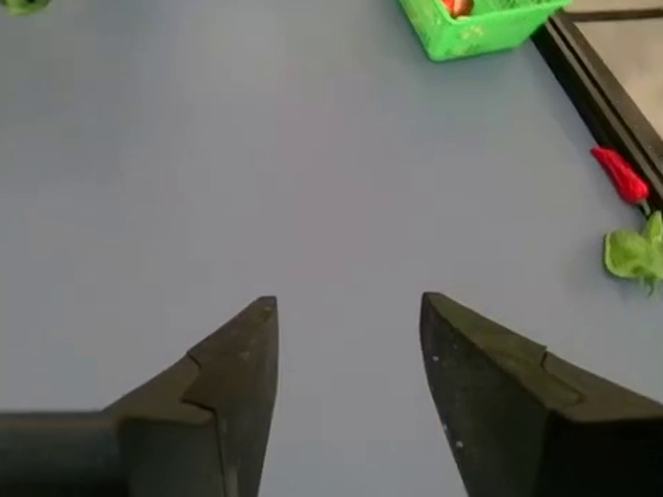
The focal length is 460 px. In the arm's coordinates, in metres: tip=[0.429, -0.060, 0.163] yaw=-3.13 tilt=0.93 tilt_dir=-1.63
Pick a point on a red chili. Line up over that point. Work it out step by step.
Red chili: pixel (629, 185)
Going straight down, the gripper lands at: (290, 436)
Error right in the picture ~ 0.248 m
Error up in the picture ~ 0.175 m
Picture right, in the arm's axes = (cos(yaw), sin(yaw)) = (cos(-3.13), sin(-3.13)) = (-1.000, -0.012)
Picture up, in the arm's axes = (-sin(yaw), cos(yaw)) = (0.012, -1.000)
Move = error right * picture right + error up * picture up = 0.248 * (-1.000, -0.012) + 0.175 * (0.012, -1.000) = (-0.246, -0.178) m
Target = tip + move = (0.429, -0.060) + (-0.246, -0.178) = (0.183, -0.238) m
Length of the move = sqrt((-0.246)**2 + (-0.178)**2) = 0.304 m
Already lined up (within 0.02 m)? 0.304 >= 0.02, so no
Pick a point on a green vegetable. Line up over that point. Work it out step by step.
Green vegetable: pixel (632, 249)
Going straight down, the gripper lands at: (290, 436)
Error right in the picture ~ 0.223 m
Error up in the picture ~ 0.115 m
Picture right, in the arm's axes = (cos(yaw), sin(yaw)) = (cos(-3.13), sin(-3.13)) = (-1.000, -0.012)
Picture up, in the arm's axes = (-sin(yaw), cos(yaw)) = (0.012, -1.000)
Move = error right * picture right + error up * picture up = 0.223 * (-1.000, -0.012) + 0.115 * (0.012, -1.000) = (-0.222, -0.118) m
Target = tip + move = (0.429, -0.060) + (-0.222, -0.118) = (0.207, -0.178) m
Length of the move = sqrt((-0.222)**2 + (-0.118)**2) = 0.251 m
Already lined up (within 0.02 m)? 0.251 >= 0.02, so no
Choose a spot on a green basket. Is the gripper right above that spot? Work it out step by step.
Green basket: pixel (511, 11)
Going straight down, the gripper lands at: (290, 436)
Error right in the picture ~ 0.165 m
Error up in the picture ~ 0.305 m
Picture right, in the arm's axes = (cos(yaw), sin(yaw)) = (cos(-3.13), sin(-3.13)) = (-1.000, -0.012)
Picture up, in the arm's axes = (-sin(yaw), cos(yaw)) = (0.012, -1.000)
Move = error right * picture right + error up * picture up = 0.165 * (-1.000, -0.012) + 0.305 * (0.012, -1.000) = (-0.161, -0.307) m
Target = tip + move = (0.429, -0.060) + (-0.161, -0.307) = (0.268, -0.367) m
Length of the move = sqrt((-0.161)**2 + (-0.307)**2) = 0.347 m
Lined up (within 0.02 m)? 0.347 >= 0.02, so no
